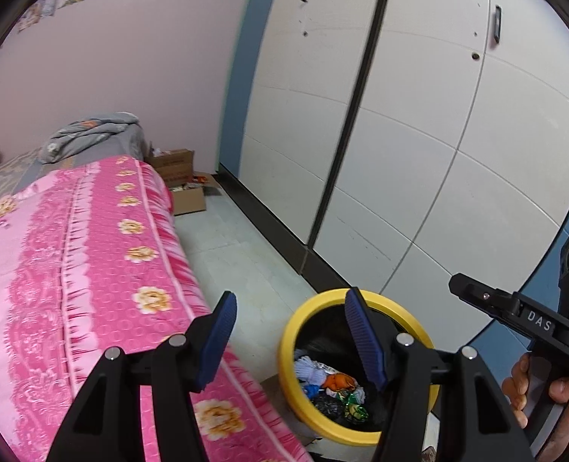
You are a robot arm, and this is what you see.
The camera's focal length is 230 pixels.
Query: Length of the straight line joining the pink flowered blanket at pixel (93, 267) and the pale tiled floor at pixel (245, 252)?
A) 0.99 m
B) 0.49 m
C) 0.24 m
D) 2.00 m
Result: A)
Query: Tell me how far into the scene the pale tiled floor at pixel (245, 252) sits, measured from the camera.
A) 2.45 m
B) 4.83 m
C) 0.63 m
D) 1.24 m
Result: D)
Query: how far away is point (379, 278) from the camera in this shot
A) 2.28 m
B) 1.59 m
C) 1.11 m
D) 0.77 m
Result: D)
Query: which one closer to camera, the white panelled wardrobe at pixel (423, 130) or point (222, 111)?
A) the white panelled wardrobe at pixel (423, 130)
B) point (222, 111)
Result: A)
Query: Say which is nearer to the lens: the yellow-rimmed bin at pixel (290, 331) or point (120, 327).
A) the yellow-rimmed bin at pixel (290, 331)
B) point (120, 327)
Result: B)
